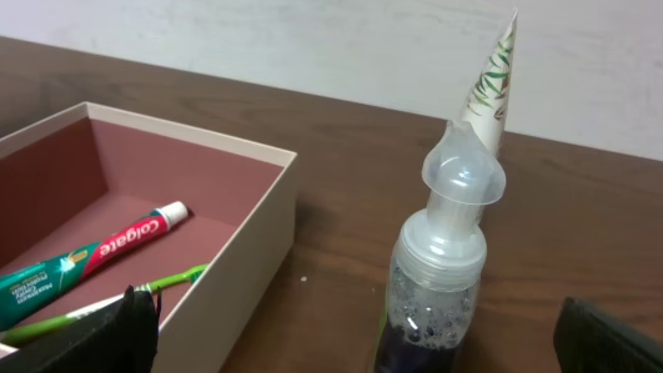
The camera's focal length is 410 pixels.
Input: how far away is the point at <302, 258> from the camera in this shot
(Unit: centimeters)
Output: 34.5 cm
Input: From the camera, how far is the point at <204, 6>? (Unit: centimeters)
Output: 58.5 cm
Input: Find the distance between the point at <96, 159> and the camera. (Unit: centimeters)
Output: 36.1 cm
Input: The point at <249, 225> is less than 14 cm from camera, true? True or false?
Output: false
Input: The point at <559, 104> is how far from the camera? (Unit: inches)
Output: 21.2 in
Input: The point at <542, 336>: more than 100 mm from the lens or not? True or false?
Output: true
